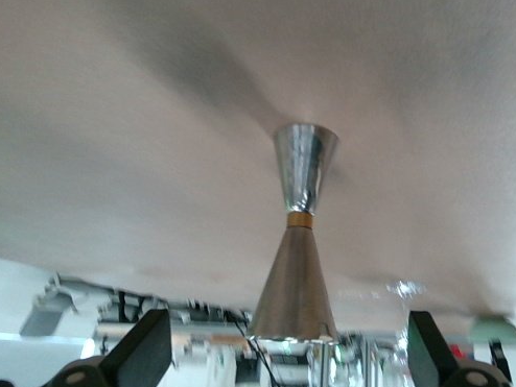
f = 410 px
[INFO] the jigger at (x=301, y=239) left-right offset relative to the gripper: Right: 0.3 cm
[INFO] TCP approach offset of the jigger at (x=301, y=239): 5.3 cm
